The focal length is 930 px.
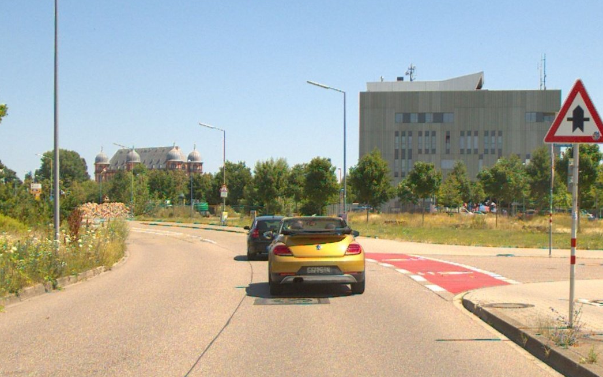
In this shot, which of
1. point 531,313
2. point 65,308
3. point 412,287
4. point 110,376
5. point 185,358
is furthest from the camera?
point 412,287

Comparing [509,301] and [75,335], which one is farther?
[509,301]

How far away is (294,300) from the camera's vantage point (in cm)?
1611

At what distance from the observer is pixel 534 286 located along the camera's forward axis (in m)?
17.4

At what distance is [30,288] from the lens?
17902mm

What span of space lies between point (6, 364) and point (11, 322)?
416 centimetres

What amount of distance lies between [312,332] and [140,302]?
16.9 ft

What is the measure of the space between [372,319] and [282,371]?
4.39 meters

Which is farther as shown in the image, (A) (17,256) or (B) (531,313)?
(A) (17,256)

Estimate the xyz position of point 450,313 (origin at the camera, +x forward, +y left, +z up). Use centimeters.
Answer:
(1364, -220, -176)

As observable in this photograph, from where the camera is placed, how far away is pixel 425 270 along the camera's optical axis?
23.3 metres

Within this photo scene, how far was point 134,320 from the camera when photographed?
13.2 m

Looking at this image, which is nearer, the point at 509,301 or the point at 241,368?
the point at 241,368

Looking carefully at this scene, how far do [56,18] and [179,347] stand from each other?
17496 mm

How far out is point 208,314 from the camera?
45.4 feet

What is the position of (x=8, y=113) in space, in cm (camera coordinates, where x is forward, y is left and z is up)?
(2745, 852, 208)

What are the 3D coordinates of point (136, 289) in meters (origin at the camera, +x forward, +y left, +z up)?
(18.77, 3.31, -1.94)

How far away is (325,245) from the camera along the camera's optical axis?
16.6 meters

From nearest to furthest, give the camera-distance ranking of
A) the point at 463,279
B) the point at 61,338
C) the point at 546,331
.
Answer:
the point at 546,331 → the point at 61,338 → the point at 463,279

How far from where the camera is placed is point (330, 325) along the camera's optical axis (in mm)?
12327

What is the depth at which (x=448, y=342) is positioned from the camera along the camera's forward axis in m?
10.7

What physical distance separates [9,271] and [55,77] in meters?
10.0

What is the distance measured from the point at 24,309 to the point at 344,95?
141 feet
